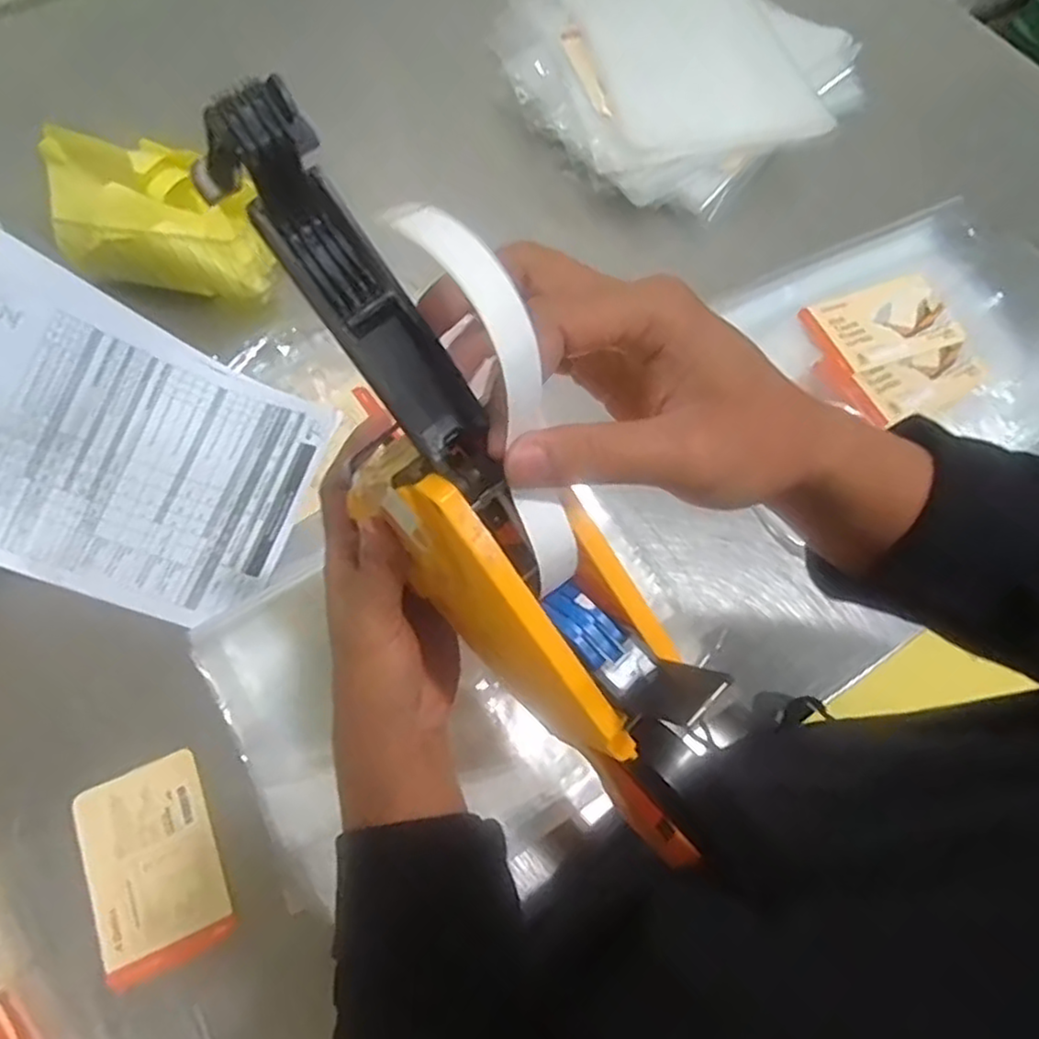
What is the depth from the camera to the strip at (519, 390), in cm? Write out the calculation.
Opposite edges: (412, 202), (571, 578)
True size across the view ≈ 13.3 cm
Size in the image = √((571 - 412)² + (578 - 202)²) = 408 px
Focal length ≈ 720 px
Depth = focal length · true size / size in the image = 720 · 13.3 / 408 = 23.5 cm
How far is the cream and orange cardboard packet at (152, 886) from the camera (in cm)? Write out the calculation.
Opposite edges: (126, 773), (176, 968)
True size across the view ≈ 13.7 cm
Size in the image = √((176 - 126)² + (968 - 773)²) = 201 px
Depth = focal length · true size / size in the image = 720 · 13.7 / 201 = 49.1 cm
